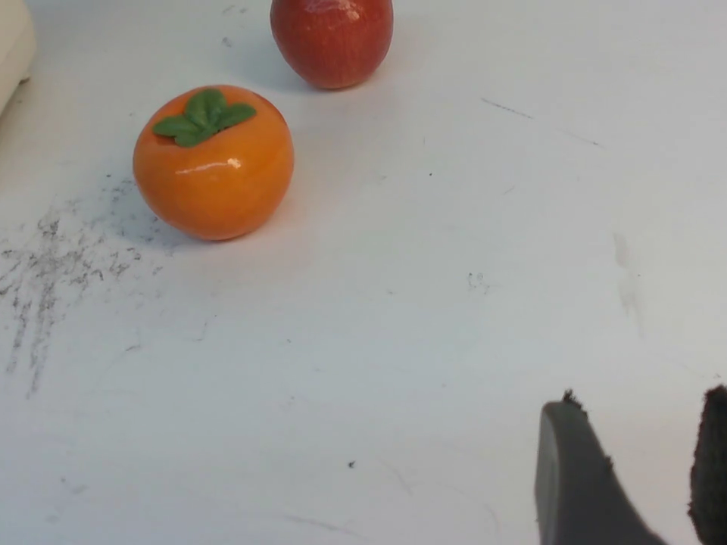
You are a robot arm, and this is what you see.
Less than 0.39m from the camera: is that where pixel [48, 67] is? True or false?

false

If I'm looking through this camera, how far away is pixel [485, 45]?

0.486m

Nearer to camera: pixel [419, 86], or pixel [560, 171]?

pixel [560, 171]

How far back from the lens is pixel [348, 177]?

0.394m

